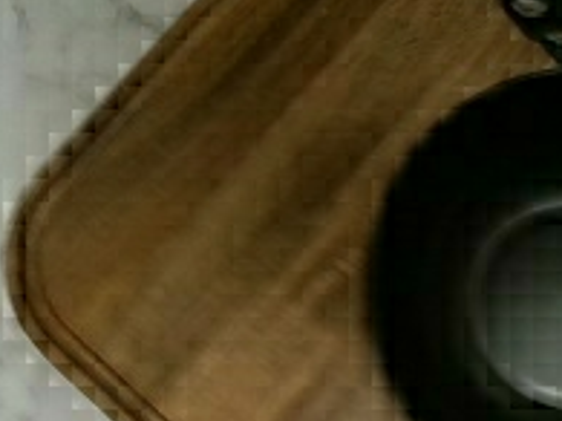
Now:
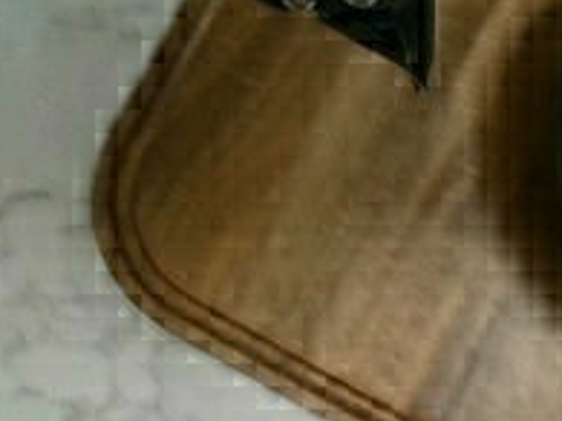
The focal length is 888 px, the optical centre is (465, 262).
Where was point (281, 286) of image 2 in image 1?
[149, 336]
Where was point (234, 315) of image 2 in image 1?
[103, 354]
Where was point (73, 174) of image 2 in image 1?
[9, 205]
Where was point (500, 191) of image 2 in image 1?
[365, 287]
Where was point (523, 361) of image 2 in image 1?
out of view
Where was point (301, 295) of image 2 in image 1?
[165, 347]
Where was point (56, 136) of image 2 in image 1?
[3, 171]
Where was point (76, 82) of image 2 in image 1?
[30, 127]
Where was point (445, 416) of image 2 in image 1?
out of view
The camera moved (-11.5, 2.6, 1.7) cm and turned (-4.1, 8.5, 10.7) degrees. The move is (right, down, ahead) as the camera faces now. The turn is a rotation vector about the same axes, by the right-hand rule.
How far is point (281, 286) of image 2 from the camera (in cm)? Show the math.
Same point in image 1: (149, 336)
Lens distortion: small
With the camera's turn undone = (149, 336) rotated by (4.1, -8.5, -10.7) degrees = (9, 349)
Parallax in x = 9 − 281 = -272 px
Pixels from centre = 9 − 465 = -456 px
Depth = (focal length × move right − pixels from centre × move ahead) / parallax = (888 × (-11.5) − (-456) × 1.7) / (-272) = (-10212 − (-775.2)) / (-272) = -9436.8 / (-272) = 34.7 cm
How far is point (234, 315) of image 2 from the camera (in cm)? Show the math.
Same point in image 1: (103, 354)
Lens distortion: small
With the camera's turn undone = (103, 354) rotated by (4.1, -8.5, -10.7) degrees = (-38, 377)
Parallax in x = -38 − 234 = -272 px
Pixels from centre = -38 − 465 = -503 px
Depth = (focal length × move right − pixels from centre × move ahead) / parallax = (888 × (-11.5) − (-503) × 1.7) / (-272) = (-10212 − (-855.1)) / (-272) = -9356.9 / (-272) = 34.4 cm
